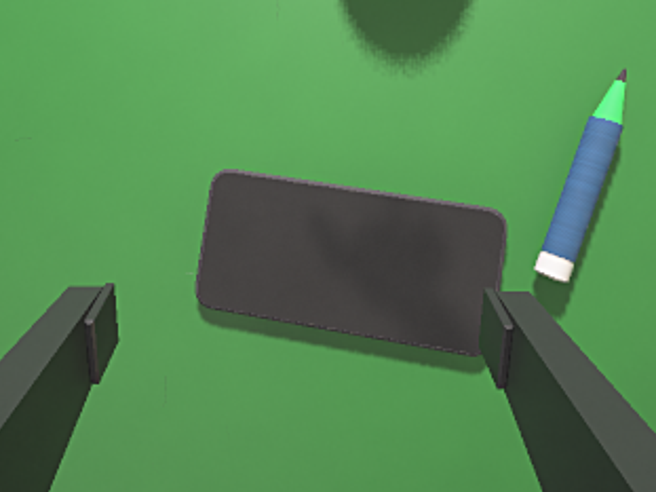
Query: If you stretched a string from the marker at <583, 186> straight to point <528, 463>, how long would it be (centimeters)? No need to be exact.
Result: ~13 centimeters
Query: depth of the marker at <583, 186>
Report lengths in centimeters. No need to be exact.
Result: ~30 centimeters
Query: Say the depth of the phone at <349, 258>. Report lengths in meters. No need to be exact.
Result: ~0.32 meters
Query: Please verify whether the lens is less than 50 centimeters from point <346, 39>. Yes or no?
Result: yes
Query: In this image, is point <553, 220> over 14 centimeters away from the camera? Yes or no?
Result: yes
